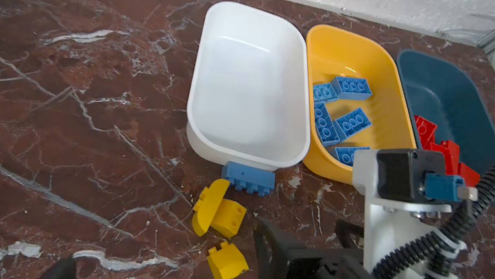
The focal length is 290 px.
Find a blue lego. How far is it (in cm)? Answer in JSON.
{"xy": [251, 180], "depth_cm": 36.9}
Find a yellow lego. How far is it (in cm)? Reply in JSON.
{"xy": [228, 263], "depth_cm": 31.7}
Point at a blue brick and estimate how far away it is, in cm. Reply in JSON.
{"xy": [353, 122], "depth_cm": 46.5}
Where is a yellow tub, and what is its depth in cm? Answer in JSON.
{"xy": [347, 54], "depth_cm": 53.1}
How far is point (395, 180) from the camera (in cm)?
18.8
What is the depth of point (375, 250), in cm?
19.4
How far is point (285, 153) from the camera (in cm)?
39.7
